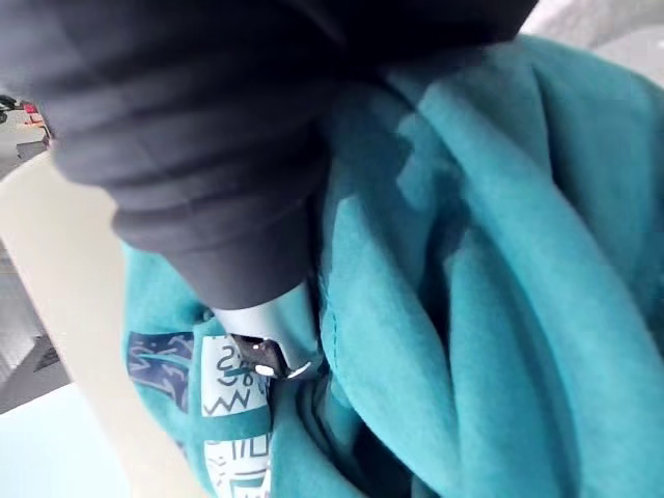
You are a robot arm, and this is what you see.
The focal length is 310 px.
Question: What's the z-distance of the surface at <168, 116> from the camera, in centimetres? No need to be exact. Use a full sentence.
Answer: The range from the camera to the surface at <168, 116> is 4 centimetres.

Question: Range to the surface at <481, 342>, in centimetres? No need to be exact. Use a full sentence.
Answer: The depth of the surface at <481, 342> is 5 centimetres.

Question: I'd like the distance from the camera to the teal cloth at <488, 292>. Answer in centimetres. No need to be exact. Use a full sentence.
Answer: The distance between the lens and the teal cloth at <488, 292> is 5 centimetres.

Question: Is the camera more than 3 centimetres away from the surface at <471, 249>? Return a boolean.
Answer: true

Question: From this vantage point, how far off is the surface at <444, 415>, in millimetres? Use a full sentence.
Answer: The surface at <444, 415> has a depth from the camera of 54 millimetres.

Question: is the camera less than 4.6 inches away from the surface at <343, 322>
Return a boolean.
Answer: true

